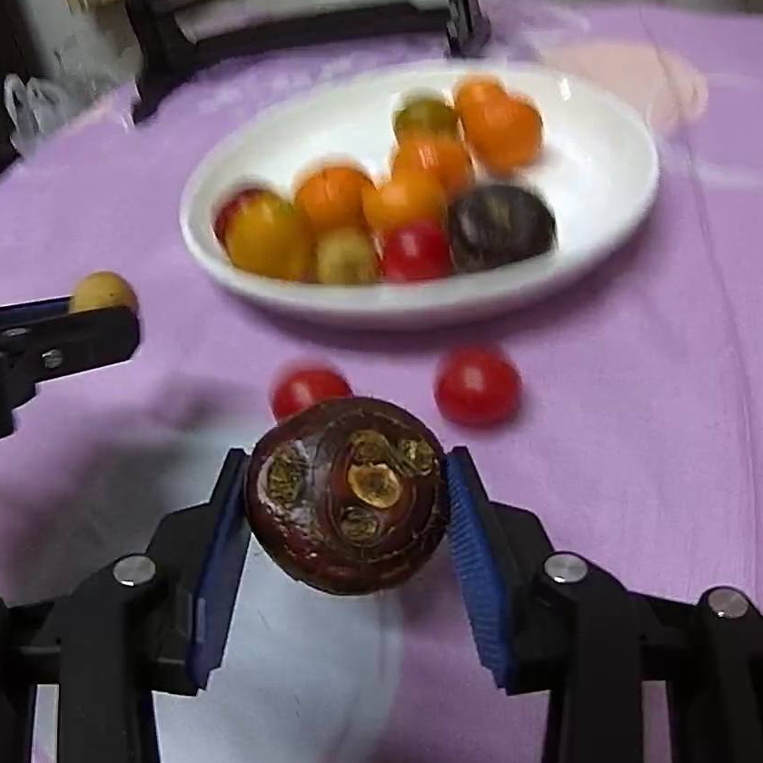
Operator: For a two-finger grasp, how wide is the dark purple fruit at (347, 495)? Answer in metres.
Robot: roughly 0.04 metres
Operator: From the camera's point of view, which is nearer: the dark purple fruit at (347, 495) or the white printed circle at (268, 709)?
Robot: the dark purple fruit
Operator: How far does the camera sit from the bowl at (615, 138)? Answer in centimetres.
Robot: roughly 27 centimetres
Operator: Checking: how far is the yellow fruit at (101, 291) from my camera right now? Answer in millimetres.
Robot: roughly 169 millimetres
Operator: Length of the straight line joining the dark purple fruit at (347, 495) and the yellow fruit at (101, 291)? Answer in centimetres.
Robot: roughly 11 centimetres
